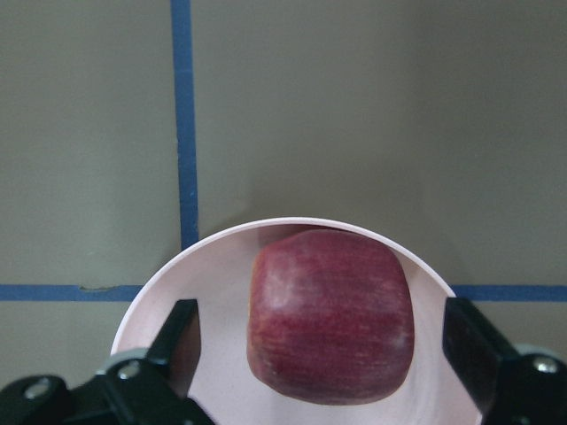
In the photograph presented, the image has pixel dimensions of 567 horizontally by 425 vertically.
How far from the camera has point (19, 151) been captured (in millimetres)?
222

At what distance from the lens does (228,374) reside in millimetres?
239

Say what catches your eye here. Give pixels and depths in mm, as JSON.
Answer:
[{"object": "apple", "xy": [330, 314], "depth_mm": 154}]

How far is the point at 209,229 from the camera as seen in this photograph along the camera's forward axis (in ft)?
0.75

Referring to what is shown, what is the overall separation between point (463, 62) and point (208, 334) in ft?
0.66

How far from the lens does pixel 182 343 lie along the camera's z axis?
123 millimetres

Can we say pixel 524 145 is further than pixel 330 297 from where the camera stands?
Yes

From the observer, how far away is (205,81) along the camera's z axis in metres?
0.21

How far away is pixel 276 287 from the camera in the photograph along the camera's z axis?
0.16 metres

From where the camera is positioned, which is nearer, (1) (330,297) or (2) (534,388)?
(2) (534,388)

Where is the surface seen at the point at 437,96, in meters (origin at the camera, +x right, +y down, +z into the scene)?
(0.076, -0.060, 0.216)

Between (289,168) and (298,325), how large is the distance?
0.10m

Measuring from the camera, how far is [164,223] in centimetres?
22.9

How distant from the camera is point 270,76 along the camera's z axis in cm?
21.4

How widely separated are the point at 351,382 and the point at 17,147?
206mm

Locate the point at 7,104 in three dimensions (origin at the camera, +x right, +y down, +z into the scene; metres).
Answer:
(-0.149, -0.056, 0.217)

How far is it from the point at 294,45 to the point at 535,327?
0.685 ft
